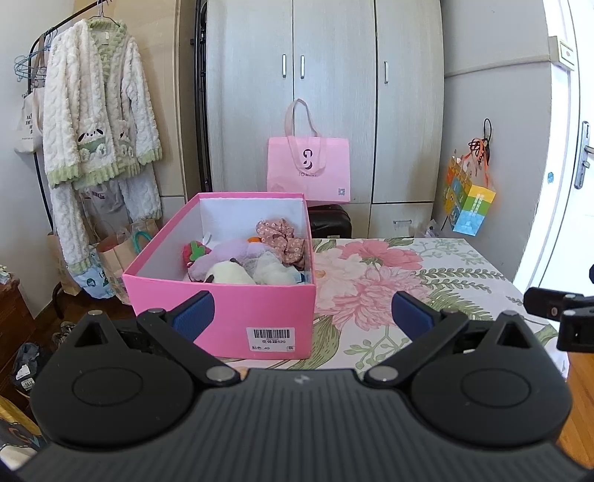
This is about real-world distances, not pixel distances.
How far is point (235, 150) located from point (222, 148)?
5.7 centimetres

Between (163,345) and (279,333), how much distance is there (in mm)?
217

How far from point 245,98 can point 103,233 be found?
42.91 inches

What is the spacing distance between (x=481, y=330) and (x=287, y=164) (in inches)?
39.14

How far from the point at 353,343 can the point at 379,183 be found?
39.14 inches

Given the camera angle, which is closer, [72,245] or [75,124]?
[75,124]

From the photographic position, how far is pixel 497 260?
78.5cm

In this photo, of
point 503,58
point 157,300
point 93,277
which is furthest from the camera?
point 93,277

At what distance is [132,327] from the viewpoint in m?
0.080

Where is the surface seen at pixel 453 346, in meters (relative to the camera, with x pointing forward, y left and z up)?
(0.073, -0.049, -0.038)

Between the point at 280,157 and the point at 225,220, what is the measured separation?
1.873 ft

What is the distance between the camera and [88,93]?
2.140 ft

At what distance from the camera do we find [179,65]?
1.017m

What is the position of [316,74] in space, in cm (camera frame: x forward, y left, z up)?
(98.6, -6.6, 61.7)

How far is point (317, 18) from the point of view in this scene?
882mm

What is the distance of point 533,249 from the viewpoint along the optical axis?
2.090ft

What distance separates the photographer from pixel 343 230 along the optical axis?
102.1 centimetres

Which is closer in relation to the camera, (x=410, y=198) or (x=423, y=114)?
(x=423, y=114)

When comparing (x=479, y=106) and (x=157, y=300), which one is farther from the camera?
(x=479, y=106)

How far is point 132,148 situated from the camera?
0.948 meters

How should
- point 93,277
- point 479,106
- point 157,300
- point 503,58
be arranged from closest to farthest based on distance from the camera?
1. point 157,300
2. point 503,58
3. point 479,106
4. point 93,277

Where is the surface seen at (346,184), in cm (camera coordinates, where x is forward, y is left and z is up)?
(102.6, -17.5, 16.9)

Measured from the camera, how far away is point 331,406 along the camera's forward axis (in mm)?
49
